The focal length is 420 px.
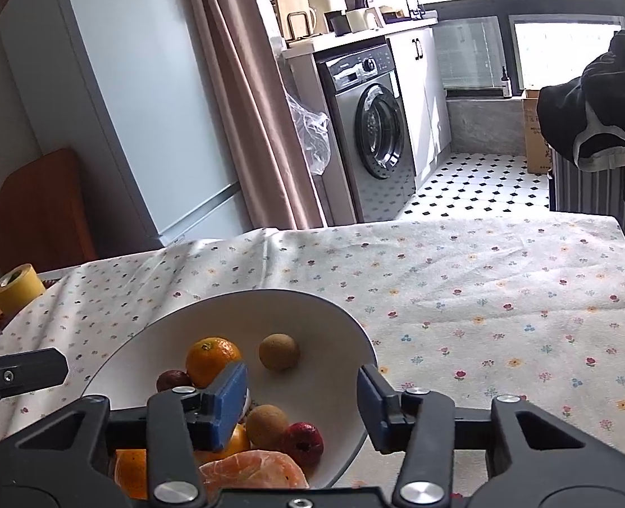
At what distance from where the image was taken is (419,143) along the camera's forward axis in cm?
216.4

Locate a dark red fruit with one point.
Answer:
(173, 381)

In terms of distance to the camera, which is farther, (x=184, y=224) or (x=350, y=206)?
(x=350, y=206)

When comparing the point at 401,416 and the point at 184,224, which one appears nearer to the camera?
the point at 401,416

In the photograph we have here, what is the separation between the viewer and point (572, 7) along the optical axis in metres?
1.735

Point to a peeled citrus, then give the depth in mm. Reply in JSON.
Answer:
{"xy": [254, 470], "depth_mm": 181}

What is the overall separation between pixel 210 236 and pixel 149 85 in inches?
17.57

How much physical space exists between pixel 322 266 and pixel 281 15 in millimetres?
1371

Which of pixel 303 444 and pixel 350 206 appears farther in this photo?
pixel 350 206

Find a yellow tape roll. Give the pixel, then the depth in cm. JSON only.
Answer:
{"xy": [17, 289], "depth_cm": 47.0}

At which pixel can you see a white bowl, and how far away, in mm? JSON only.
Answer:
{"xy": [322, 384], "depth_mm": 251}

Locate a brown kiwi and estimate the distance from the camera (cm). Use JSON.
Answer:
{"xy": [279, 350], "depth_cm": 27.5}

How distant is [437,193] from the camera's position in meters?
2.125

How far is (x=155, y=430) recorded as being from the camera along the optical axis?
7.3 centimetres

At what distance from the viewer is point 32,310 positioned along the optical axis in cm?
45.5

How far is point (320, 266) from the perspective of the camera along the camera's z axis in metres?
0.398

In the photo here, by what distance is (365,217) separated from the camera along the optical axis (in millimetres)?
1789

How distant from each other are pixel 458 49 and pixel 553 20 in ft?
2.234

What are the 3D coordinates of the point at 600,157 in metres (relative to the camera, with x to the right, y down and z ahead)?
(0.698, -0.240, 0.822)

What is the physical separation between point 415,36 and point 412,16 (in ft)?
0.758

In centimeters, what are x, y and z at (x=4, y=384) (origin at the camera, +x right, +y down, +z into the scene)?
(-12.4, 5.1, 12.9)

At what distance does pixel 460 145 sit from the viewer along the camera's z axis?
256.3 cm
